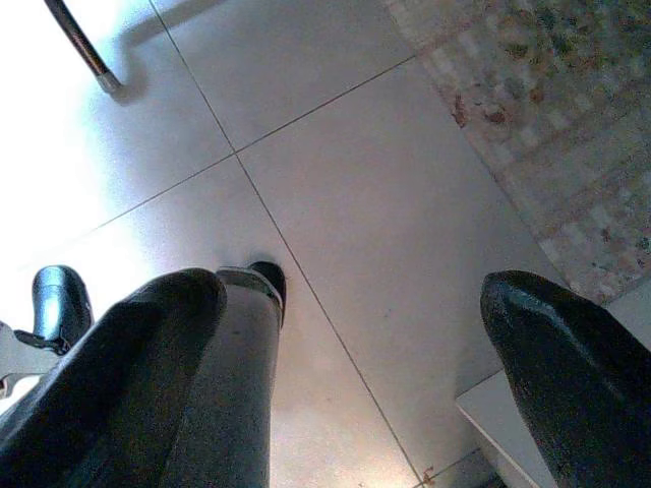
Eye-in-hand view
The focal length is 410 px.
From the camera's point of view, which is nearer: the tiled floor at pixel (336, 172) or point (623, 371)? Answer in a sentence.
Pretty sure it's point (623, 371).
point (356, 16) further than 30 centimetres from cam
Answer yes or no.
yes
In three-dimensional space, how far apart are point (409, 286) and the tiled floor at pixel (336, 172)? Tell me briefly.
Looks like 21.5 centimetres.
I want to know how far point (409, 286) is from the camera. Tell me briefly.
Approximately 64.8 centimetres.
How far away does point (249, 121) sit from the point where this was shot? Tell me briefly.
Estimated at 63.3 centimetres.
